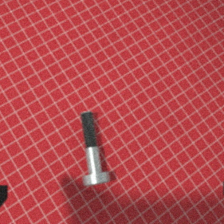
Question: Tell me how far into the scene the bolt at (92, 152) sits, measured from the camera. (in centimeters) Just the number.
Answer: 21.8

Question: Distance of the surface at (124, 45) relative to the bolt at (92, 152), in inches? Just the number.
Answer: 3.7

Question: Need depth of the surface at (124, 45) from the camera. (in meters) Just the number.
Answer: 0.254

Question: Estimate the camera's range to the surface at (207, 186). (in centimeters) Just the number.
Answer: 24.0

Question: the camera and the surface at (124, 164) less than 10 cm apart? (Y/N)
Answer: N

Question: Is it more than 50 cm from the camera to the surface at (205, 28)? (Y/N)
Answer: N

